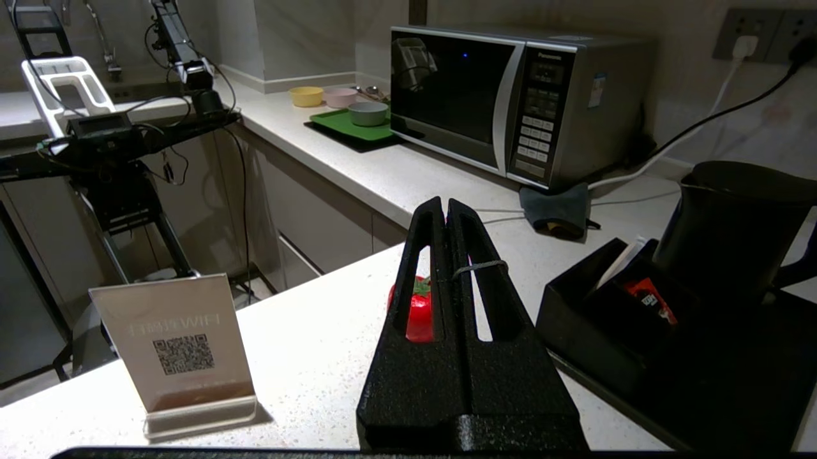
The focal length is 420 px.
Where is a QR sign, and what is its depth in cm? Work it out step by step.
Position in the image: (180, 343)
Opposite edges: (125, 367), (241, 339)
Size in pixels = √((241 − 125)² + (367 − 339)²) = 119 px
True size ≈ 10.1 cm
Depth = focal length × true size ÷ size in pixels = 420 × 10.1 ÷ 119 = 35.6 cm
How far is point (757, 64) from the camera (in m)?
0.746
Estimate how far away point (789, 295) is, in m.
0.540
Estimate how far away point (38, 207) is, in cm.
129.5
